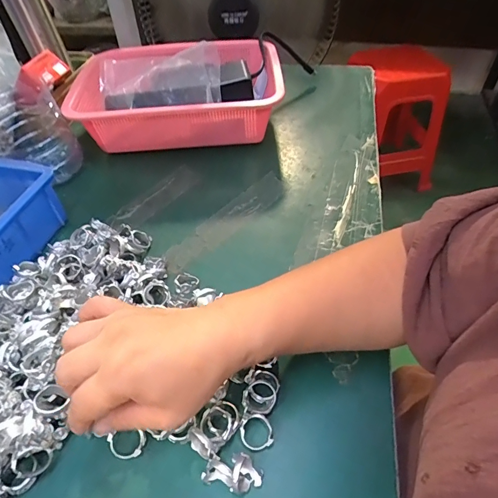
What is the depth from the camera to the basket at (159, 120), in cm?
58.0
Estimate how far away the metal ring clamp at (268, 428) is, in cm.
28.6
